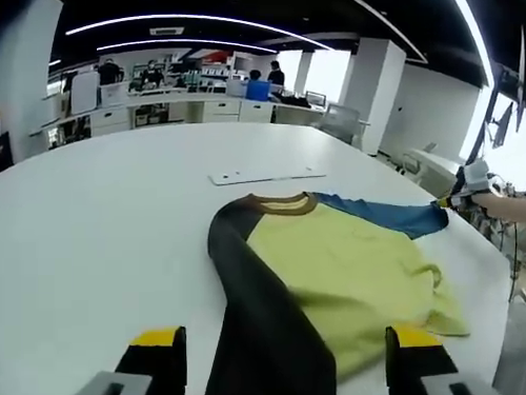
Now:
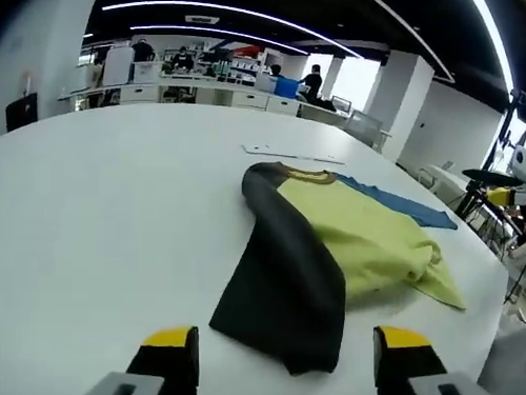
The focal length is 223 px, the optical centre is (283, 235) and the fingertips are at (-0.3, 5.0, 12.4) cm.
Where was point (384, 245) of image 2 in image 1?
[376, 304]
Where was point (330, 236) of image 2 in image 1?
[314, 301]
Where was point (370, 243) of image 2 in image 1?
[361, 305]
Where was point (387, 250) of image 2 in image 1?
[380, 310]
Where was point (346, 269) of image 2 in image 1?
[334, 344]
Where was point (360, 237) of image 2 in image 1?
[348, 298]
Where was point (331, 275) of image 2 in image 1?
[318, 351]
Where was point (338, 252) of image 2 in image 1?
[323, 322]
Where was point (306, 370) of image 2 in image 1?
out of view
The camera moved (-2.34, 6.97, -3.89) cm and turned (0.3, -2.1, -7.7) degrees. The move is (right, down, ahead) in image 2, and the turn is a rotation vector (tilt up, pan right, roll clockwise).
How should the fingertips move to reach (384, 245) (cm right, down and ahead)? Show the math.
Same point in image 1: (376, 304)
Lens distortion: too large to triangulate
Estimated depth ≈ 23.1 cm
Right of the camera ≈ 11.3 cm
Down from the camera ≈ 1.1 cm
From the fingertips = (right, down, depth) - fingertips = (11.3, 1.1, 23.1) - (-0.3, 5.0, 12.4) = (11.6, -3.9, 10.7) cm
Is that point where the fingertips would close? no
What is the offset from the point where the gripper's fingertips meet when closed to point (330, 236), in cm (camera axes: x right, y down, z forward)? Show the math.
Same point in image 1: (314, 301)
Lens distortion: small
Corrected for the turn = (314, 301) rotated by (-0.3, 2.1, 7.7) degrees = (313, 307)
Shift in y = 307 - 236 = 71 px
Pixels from centre = 307 - 235 = 72 px
Depth = (focal length · move down - pixels from centre · move ahead) / shift = (223 · 6.97 - 72 · (-3.89)) / 71 = (1554.31 - (-280.08)) / 71 = 1834.39 / 71 = 25.8 cm
Right of the camera ≈ 5.6 cm
Down from the camera ≈ 0.1 cm
From the fingertips = (right, down, depth) - fingertips = (5.6, 0.1, 25.8) - (-0.3, 5.0, 12.4) = (5.9, -4.9, 13.4) cm
Is that point where the fingertips would close? no
